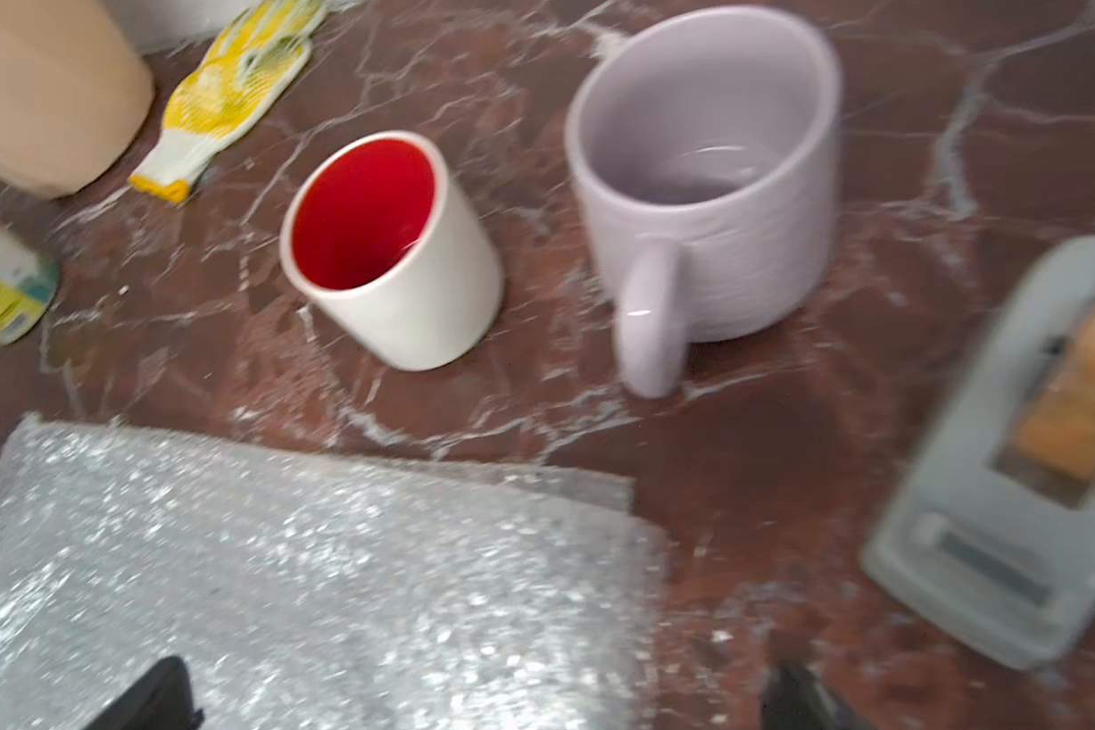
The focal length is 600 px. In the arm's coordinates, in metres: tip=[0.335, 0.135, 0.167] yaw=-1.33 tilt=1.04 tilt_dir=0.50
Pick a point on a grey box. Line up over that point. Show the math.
Grey box: at (979, 563)
Going straight down, the gripper lands at: (648, 698)
Gap right in the picture ≈ 0.102 m
Gap up in the picture ≈ 0.030 m
Picture right, in the arm's axes = (cos(yaw), sin(yaw)) = (cos(-1.33), sin(-1.33)) = (0.238, -0.971)
Picture up, in the arm's axes = (-sin(yaw), cos(yaw)) = (0.971, 0.238)
Move = gap right · picture right + gap up · picture up = 0.102 · (0.238, -0.971) + 0.030 · (0.971, 0.238) = (0.053, -0.092) m
Target = tip + move = (0.335, 0.135) + (0.053, -0.092) = (0.388, 0.043) m
Distance to move = √(0.053² + (-0.092)²) = 0.106 m
Lined up already (within 0.02 m)? 0.106 ≥ 0.02, so no
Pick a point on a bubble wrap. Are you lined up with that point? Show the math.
Bubble wrap: at (284, 618)
Going straight down, the gripper lands at: (648, 698)
Gap right in the picture ≈ -0.170 m
Gap up in the picture ≈ 0.032 m
Picture right, in the arm's axes = (cos(yaw), sin(yaw)) = (cos(-1.33), sin(-1.33)) = (0.238, -0.971)
Picture up, in the arm's axes = (-sin(yaw), cos(yaw)) = (0.971, 0.238)
Move = gap right · picture right + gap up · picture up = -0.170 · (0.238, -0.971) + 0.032 · (0.971, 0.238) = (-0.009, 0.173) m
Target = tip + move = (0.335, 0.135) + (-0.009, 0.173) = (0.326, 0.308) m
Distance to move = √((-0.009)² + 0.173²) = 0.173 m
Lined up (within 0.02 m)? 0.173 ≥ 0.02, so no
